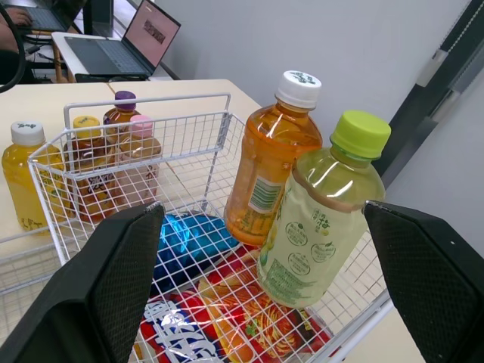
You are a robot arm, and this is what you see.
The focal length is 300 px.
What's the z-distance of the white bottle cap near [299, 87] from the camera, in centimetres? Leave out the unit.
19.5
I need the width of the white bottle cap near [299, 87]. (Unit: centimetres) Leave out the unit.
2.7
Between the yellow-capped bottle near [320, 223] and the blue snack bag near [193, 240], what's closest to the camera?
yellow-capped bottle
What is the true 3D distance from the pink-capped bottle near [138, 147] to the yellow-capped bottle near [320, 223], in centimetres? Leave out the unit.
28.9
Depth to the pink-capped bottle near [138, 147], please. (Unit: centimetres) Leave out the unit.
38.6
